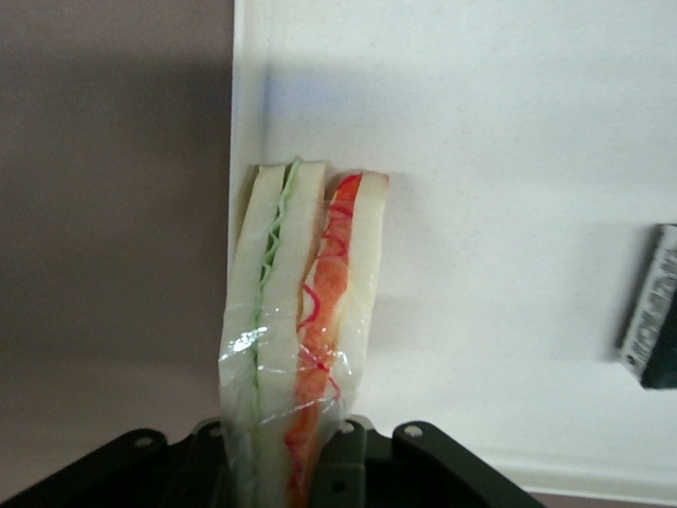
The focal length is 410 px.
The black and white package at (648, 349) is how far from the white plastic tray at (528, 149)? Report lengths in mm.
It's about 110 millimeters.
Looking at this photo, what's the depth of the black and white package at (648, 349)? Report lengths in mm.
I'd estimate 189 millimeters.
